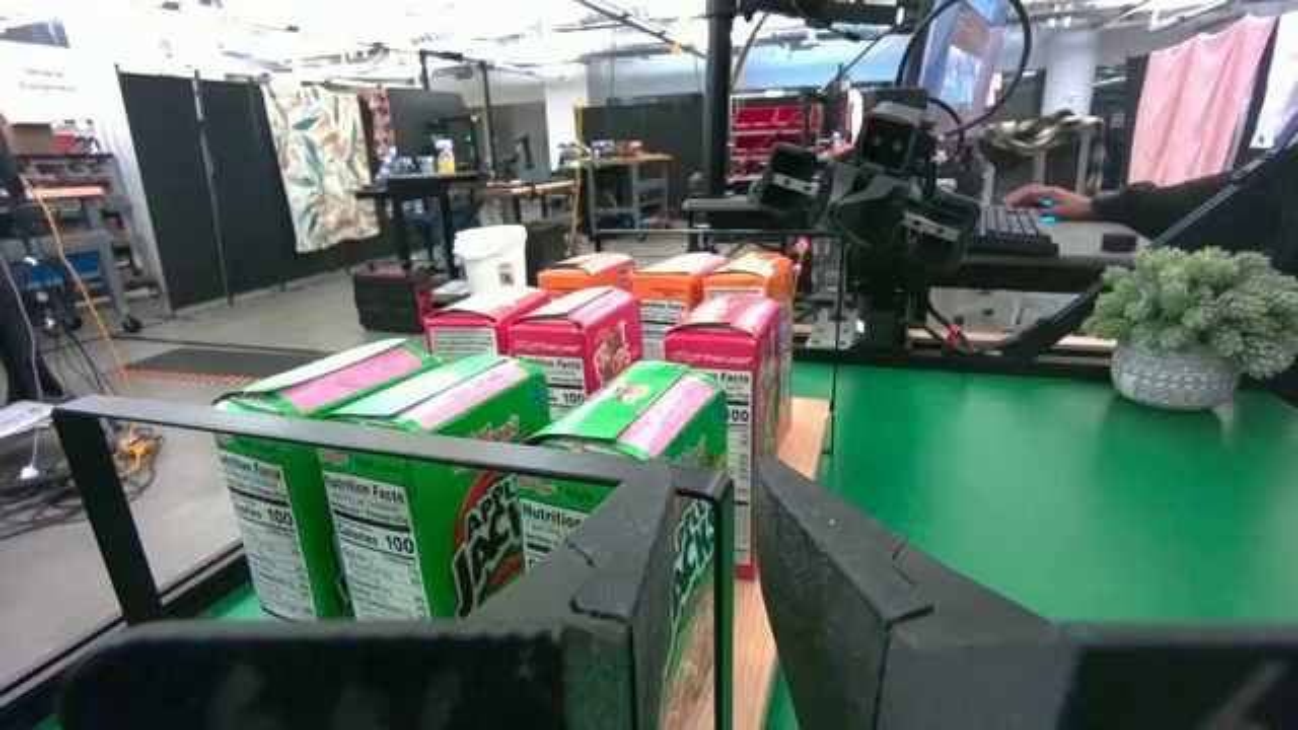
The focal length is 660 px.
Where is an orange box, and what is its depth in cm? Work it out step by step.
Position in the image: (597, 270)
Opposite edges: (537, 278), (630, 270)
Apparent span = sqrt((630 - 537)^2 + (278 - 270)^2) = 93 px
Actual span: about 6.4 cm
Distance = focal length * actual span / apparent span = 660 * 6.4 / 93 = 45.4 cm
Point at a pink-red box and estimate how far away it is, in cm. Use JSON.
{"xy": [467, 327], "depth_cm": 32.8}
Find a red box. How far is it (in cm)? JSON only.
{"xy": [574, 337], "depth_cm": 30.6}
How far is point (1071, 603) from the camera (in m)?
0.356
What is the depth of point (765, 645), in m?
0.276
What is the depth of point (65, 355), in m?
3.576
